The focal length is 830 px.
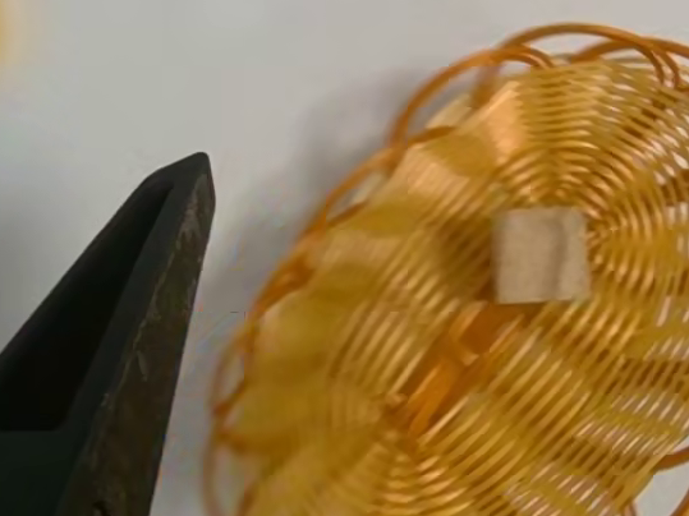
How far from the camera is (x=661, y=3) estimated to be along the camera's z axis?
0.858ft

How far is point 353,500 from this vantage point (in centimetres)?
23.4

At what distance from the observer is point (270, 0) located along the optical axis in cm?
27.1

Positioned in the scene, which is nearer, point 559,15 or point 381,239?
point 381,239

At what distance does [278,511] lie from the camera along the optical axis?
0.226 m

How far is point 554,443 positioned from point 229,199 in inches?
4.94

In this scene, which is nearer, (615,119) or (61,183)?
(615,119)

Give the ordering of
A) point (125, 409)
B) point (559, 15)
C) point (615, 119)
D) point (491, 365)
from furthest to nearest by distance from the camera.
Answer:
1. point (559, 15)
2. point (491, 365)
3. point (615, 119)
4. point (125, 409)

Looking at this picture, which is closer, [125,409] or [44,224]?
[125,409]

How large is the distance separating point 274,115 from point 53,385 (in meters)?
0.195

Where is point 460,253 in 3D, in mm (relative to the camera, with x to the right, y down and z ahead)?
(35, -2, 245)

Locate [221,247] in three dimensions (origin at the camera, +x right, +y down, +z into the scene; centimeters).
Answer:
(-3.9, -0.4, 27.0)

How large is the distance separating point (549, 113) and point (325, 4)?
0.090 meters

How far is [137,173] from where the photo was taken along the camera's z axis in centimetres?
27.2

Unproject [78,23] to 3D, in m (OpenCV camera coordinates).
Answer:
(-0.087, -0.078, 0.274)

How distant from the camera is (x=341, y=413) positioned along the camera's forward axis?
239 millimetres

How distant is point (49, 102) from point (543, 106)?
160 mm

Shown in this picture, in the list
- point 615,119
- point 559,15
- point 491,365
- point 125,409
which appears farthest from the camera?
point 559,15

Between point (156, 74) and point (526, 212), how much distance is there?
0.132 meters

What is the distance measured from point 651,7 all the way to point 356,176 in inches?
4.67

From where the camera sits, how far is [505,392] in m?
0.242

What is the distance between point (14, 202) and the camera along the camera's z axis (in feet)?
0.902

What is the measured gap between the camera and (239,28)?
0.271 meters
